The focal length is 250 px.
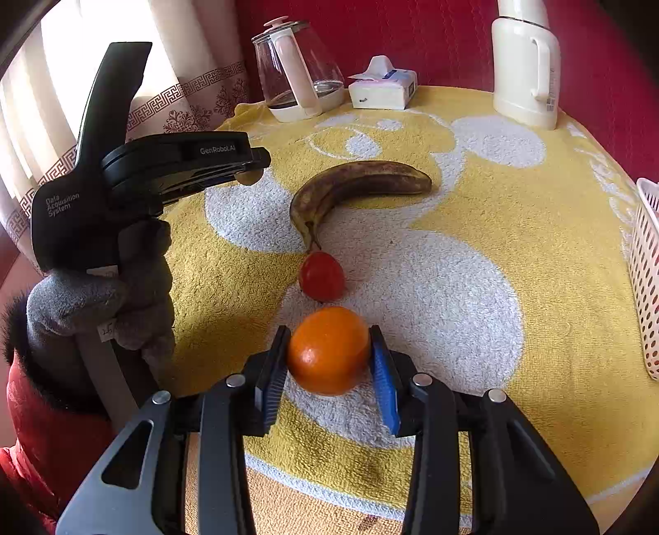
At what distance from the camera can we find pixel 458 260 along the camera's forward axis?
0.150 metres

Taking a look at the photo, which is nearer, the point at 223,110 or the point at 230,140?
the point at 230,140

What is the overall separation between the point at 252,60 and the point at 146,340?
3.526 feet

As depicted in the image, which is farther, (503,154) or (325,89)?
(325,89)

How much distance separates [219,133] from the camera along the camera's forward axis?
107 mm

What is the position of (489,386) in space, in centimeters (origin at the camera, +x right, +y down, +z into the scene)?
(8.2, 5.9, 9.9)

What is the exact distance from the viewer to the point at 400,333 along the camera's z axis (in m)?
0.131

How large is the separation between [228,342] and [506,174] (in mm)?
279

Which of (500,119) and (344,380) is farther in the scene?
(500,119)

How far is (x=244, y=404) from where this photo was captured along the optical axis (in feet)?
0.227

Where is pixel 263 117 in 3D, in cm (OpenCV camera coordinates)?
(-13.0, -31.9, 44.7)

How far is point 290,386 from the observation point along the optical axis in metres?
0.122

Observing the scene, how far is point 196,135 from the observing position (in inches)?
3.66

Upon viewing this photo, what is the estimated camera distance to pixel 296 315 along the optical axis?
0.154 m

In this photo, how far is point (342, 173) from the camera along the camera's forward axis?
19.7 cm

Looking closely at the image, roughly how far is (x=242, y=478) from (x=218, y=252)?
197mm

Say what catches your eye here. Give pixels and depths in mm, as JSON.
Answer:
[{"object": "towel", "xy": [514, 254], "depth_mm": 139}, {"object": "red tomato", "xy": [323, 275], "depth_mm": 142}, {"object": "banana", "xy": [354, 180], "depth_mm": 195}, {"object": "brown fruit", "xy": [249, 178], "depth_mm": 196}]

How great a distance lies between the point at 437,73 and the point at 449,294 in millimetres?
775
